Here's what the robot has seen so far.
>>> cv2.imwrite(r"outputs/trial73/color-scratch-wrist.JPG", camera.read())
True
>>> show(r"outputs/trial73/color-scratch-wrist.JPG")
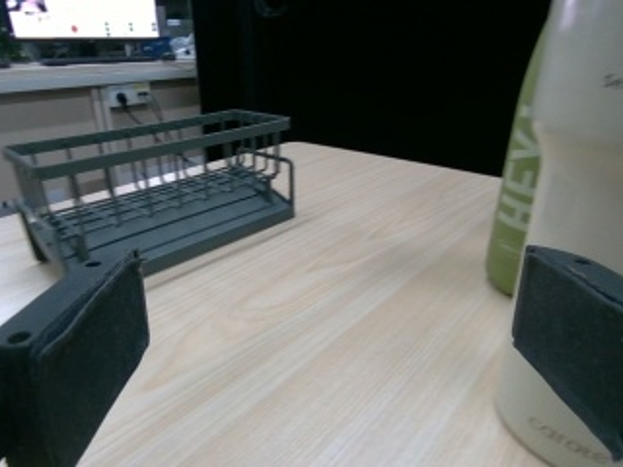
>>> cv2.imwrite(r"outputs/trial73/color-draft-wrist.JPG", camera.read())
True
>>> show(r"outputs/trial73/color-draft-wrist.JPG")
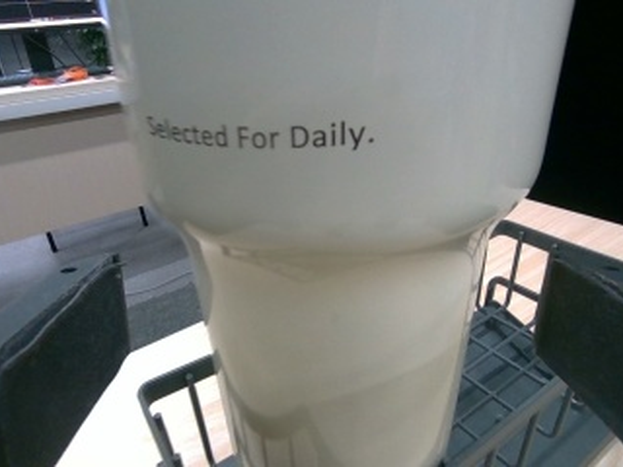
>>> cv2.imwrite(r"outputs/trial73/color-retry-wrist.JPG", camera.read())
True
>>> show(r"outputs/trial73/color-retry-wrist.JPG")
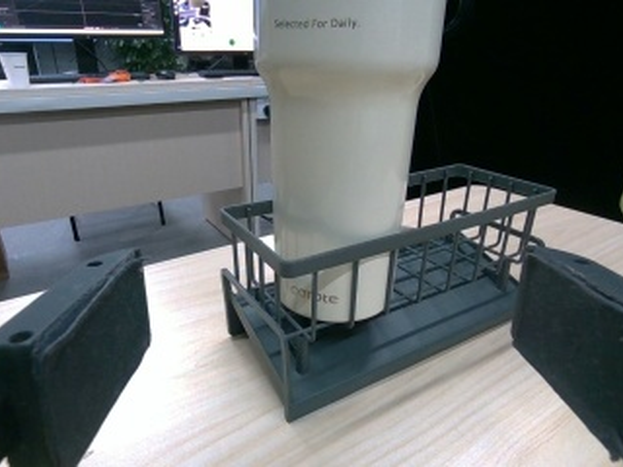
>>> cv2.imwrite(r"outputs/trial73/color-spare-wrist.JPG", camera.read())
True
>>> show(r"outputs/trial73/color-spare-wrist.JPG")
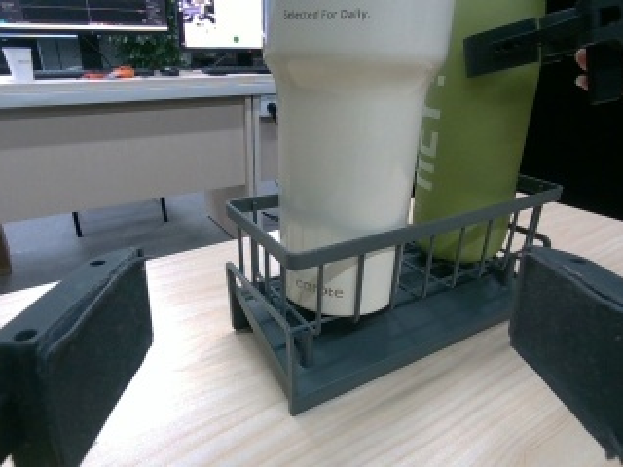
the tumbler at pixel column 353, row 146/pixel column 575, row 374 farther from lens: the tumbler at pixel column 353, row 146
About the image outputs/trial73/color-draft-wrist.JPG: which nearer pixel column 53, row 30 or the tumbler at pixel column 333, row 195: the tumbler at pixel column 333, row 195
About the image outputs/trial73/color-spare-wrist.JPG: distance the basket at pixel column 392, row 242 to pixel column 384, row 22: 11 cm
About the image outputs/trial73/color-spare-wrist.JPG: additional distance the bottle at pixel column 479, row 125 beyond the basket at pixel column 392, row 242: 4 cm
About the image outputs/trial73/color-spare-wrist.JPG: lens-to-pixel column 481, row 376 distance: 28 cm
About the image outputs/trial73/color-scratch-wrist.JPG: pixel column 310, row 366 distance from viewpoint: 25 cm
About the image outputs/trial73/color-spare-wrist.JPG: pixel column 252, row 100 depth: 160 cm
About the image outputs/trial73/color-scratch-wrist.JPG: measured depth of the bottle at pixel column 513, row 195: 28 cm
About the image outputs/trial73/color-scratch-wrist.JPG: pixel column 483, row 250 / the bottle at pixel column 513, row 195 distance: 11 cm
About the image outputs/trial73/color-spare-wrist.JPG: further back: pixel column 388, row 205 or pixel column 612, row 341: pixel column 388, row 205
